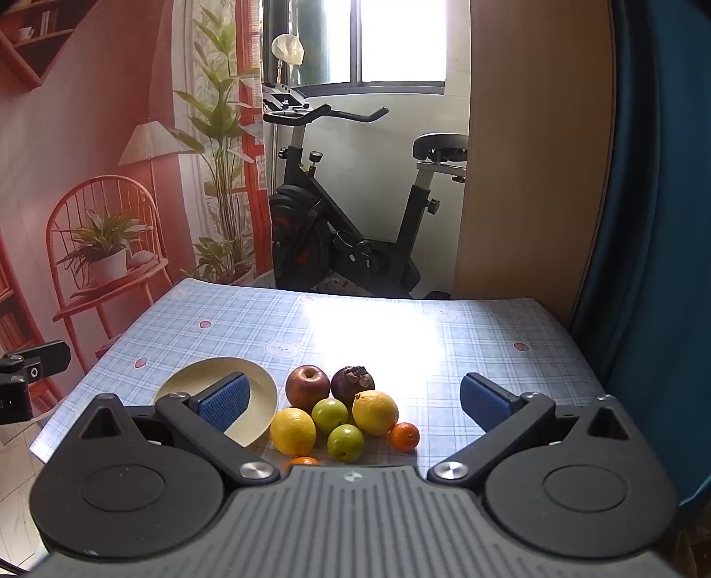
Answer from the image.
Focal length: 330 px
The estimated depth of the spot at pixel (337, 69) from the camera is 1.46 m.
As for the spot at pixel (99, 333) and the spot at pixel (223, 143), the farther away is the spot at pixel (223, 143).
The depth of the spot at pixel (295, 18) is 1.41 m.
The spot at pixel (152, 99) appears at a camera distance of 0.80 m.
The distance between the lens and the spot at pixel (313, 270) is 1.51 m.
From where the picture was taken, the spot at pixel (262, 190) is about 1.32 m away.
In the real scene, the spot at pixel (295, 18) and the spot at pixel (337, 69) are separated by 0.48 m, point to point.
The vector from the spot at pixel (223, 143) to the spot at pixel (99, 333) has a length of 0.82 m.
